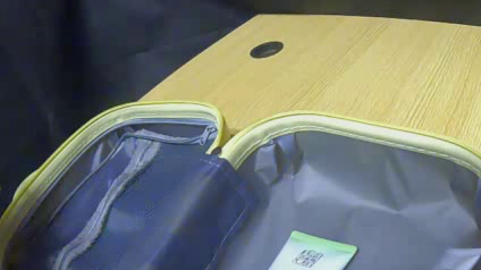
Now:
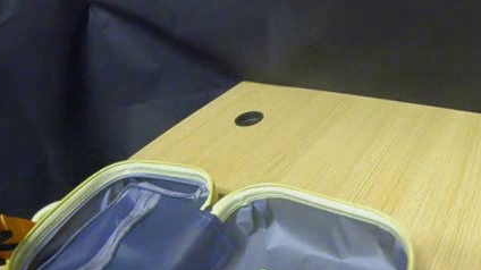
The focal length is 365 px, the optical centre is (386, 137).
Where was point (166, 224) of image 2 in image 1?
[164, 179]
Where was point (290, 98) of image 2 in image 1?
[315, 24]
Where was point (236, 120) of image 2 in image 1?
[252, 53]
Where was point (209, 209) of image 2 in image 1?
[217, 152]
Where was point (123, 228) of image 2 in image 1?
[114, 190]
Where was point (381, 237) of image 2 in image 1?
[454, 175]
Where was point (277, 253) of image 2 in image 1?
[311, 207]
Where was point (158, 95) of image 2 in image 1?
[163, 42]
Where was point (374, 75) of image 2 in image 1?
out of view
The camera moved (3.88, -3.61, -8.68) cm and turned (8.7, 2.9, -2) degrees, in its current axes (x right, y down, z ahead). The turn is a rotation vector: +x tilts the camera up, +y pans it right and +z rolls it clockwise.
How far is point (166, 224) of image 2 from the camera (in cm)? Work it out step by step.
Same point in image 1: (164, 179)
Lens distortion: too large to triangulate
Estimated depth ≈ 34.1 cm
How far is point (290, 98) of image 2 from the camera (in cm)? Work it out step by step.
Same point in image 1: (315, 24)
Lens distortion: too large to triangulate
Estimated depth ≈ 66.9 cm
